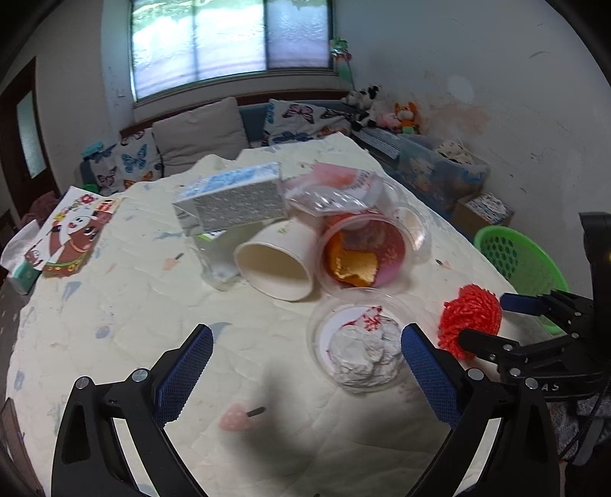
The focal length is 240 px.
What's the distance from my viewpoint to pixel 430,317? 7.9 inches.
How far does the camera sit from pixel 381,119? 50.8 inches.
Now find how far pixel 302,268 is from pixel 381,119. 59.9 inches.
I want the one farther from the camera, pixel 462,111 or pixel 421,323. Pixel 462,111.
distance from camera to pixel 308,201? 7.7 inches.
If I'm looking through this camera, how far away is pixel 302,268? 8.0 inches.
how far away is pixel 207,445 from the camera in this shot 4.8 inches.
